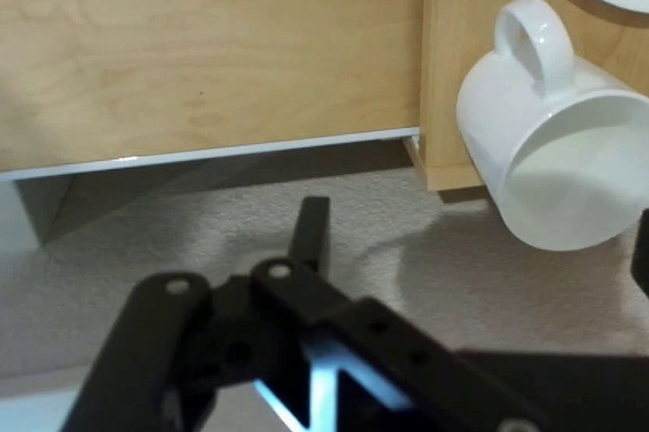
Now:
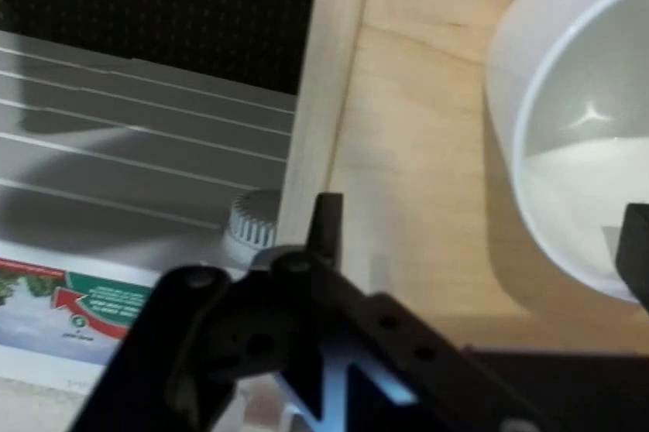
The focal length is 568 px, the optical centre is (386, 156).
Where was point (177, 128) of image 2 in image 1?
out of view
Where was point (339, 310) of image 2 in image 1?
on the gripper
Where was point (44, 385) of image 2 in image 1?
out of view
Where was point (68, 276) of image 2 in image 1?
out of view
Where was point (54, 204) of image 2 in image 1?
out of view
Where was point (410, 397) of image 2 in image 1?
on the gripper
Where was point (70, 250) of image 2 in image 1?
out of view
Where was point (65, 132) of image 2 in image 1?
out of view
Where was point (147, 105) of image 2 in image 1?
out of view
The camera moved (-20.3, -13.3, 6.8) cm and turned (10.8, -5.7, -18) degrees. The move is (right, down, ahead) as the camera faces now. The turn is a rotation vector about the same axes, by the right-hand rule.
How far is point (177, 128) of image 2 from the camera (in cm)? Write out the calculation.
Same point in image 1: out of view, so can't triangulate
Depth ≈ 60.6 cm
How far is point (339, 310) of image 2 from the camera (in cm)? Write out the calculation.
Same point in image 1: it moves with the camera, so can't triangulate
Depth ≈ 9.5 cm
